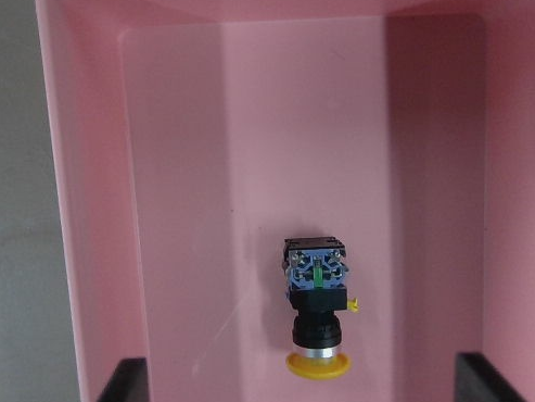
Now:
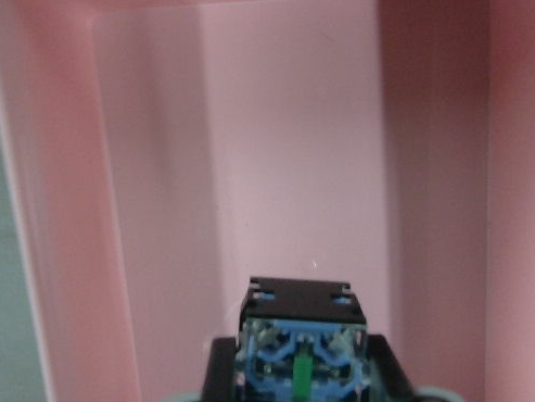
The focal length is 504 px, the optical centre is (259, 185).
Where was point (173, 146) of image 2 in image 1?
[193, 152]
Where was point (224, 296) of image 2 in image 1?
[237, 295]
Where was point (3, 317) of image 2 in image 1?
[24, 314]
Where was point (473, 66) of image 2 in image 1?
[470, 84]
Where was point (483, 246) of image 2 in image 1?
[478, 250]
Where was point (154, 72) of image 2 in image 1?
[178, 83]
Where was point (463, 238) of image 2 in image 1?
[460, 242]
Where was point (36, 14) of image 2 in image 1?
[81, 27]
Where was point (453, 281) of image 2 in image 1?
[450, 283]
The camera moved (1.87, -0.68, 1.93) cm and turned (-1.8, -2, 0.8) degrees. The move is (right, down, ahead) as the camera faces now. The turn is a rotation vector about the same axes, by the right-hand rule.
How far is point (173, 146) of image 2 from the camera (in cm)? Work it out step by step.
Match in image 1: (193, 152)
Lens distortion: small
Without the rotation = (193, 152) rotated by (1.8, 2, -0.8) degrees = (210, 137)
Shift in x = 210 - 173 = 37 px
Pixels from centre = 210 - 259 = -49 px
Depth = (focal length × move right - pixels from centre × move ahead) / shift = (504 × 1.87 - (-49) × 1.93) / 37 = (942.48 - (-94.57)) / 37 = 1037.05 / 37 = 28.0 cm
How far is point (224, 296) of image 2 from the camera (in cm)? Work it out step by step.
Match in image 1: (237, 295)
Lens distortion: small
Without the rotation = (237, 295) rotated by (1.8, 2, -0.8) degrees = (256, 279)
Shift in x = 256 - 224 = 32 px
Pixels from centre = 256 - 259 = -3 px
Depth = (focal length × move right - pixels from centre × move ahead) / shift = (504 × 1.87 - (-3) × 1.93) / 32 = (942.48 - (-5.79)) / 32 = 948.27 / 32 = 29.6 cm
